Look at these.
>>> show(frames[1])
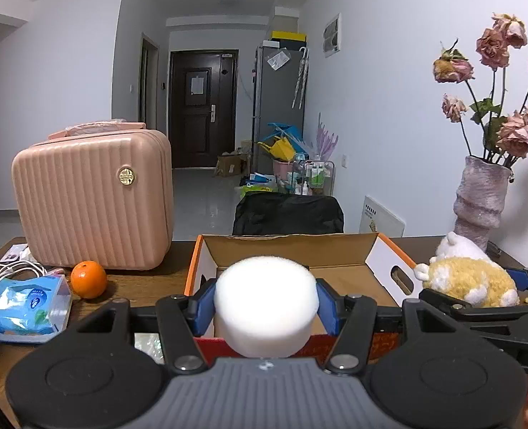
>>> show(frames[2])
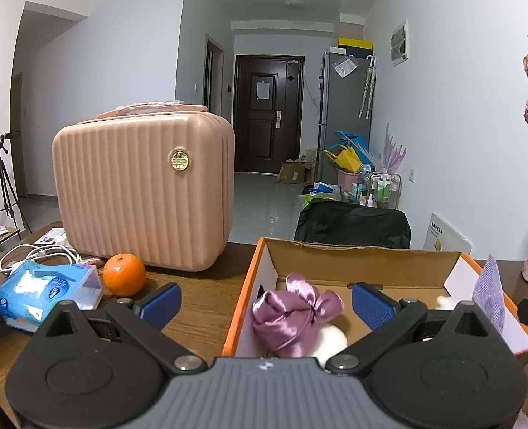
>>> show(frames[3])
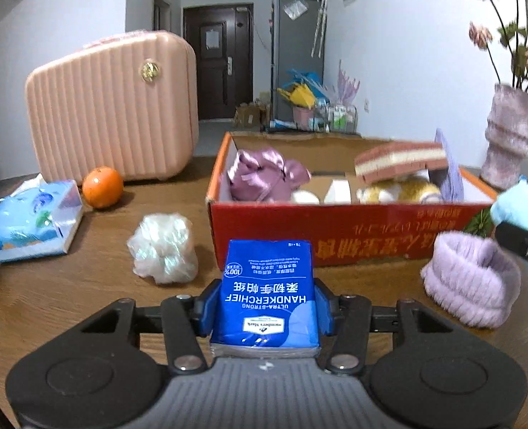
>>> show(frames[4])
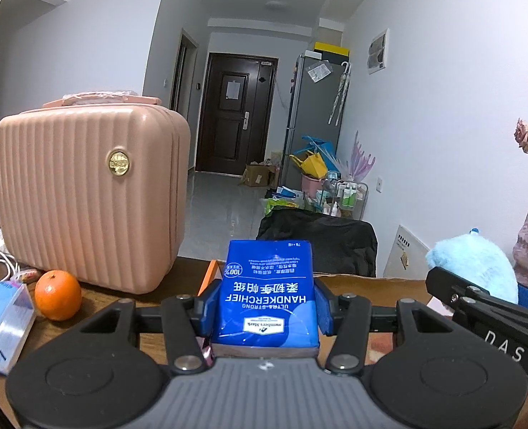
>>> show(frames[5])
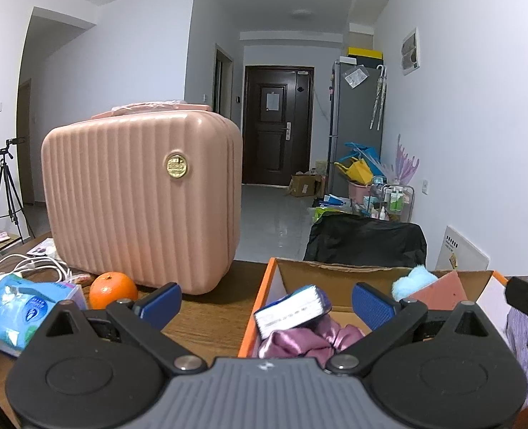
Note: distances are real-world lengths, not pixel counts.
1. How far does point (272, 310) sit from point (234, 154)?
0.217 m
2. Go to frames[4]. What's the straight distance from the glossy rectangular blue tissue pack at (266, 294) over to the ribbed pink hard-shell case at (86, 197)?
0.243 m
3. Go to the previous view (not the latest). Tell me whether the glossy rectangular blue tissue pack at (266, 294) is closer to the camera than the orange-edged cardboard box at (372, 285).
yes
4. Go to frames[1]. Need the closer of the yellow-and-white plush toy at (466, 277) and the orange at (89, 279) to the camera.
the yellow-and-white plush toy
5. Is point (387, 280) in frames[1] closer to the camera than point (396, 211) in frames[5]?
yes
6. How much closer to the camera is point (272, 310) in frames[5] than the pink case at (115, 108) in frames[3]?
0.132 m
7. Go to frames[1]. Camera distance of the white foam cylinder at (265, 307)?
0.115 m
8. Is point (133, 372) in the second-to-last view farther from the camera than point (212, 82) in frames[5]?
no
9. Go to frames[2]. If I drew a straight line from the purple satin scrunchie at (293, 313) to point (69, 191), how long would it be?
0.391 m
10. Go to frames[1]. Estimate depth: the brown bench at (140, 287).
0.393 m
